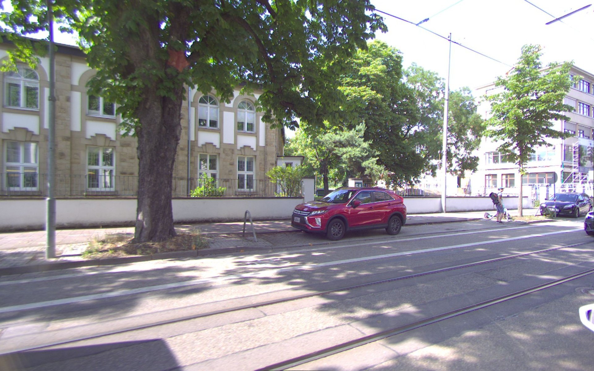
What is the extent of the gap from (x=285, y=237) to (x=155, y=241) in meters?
3.70

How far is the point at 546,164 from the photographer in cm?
4970

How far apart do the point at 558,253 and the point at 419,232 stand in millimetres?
4475

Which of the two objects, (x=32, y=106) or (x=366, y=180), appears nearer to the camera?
(x=32, y=106)

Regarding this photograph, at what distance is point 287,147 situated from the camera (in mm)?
63525

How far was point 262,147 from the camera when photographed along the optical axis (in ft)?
66.3

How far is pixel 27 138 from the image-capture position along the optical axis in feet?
47.5

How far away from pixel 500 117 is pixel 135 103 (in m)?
18.9

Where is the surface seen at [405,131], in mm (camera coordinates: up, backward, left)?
(6191, -34809, -12137)

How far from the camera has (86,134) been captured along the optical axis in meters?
15.5

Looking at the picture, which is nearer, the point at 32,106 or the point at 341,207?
the point at 341,207

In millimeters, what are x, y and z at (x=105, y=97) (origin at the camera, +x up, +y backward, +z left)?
(2234, -7866, 5004)

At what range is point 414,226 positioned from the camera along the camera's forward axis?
12614mm

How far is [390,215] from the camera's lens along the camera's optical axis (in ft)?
35.9

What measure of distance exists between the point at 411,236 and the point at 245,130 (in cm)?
1303

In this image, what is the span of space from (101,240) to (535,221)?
18148 mm

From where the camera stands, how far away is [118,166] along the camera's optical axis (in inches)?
634

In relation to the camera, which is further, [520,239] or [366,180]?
[366,180]

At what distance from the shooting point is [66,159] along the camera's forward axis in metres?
14.9

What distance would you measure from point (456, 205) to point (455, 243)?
44.7ft

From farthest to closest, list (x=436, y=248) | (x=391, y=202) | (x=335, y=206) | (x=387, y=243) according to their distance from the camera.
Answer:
(x=391, y=202)
(x=335, y=206)
(x=387, y=243)
(x=436, y=248)

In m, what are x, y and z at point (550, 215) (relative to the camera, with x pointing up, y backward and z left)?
(-1.57, -18.00, -14.84)

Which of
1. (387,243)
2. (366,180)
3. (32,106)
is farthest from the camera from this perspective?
(366,180)
